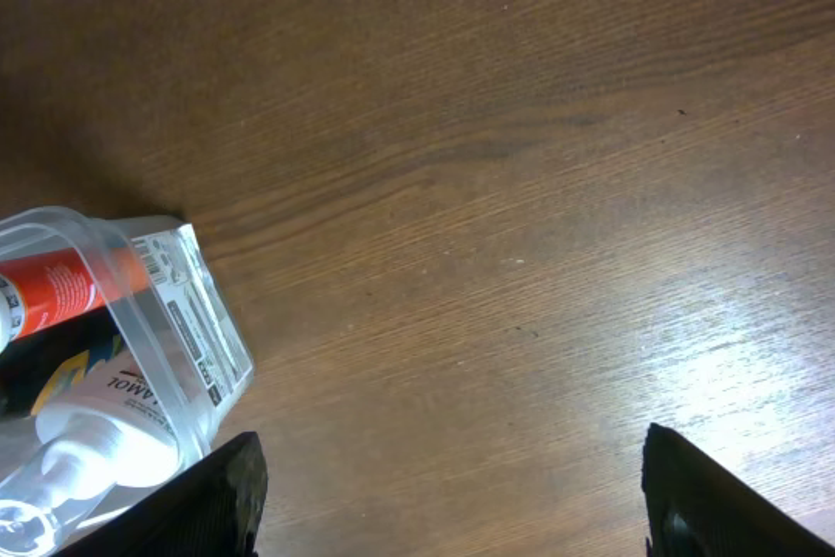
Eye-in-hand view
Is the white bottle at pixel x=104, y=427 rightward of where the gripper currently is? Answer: No.
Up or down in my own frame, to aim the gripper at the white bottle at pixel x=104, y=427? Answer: Down.
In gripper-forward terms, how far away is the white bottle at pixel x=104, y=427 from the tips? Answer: 9.1cm.
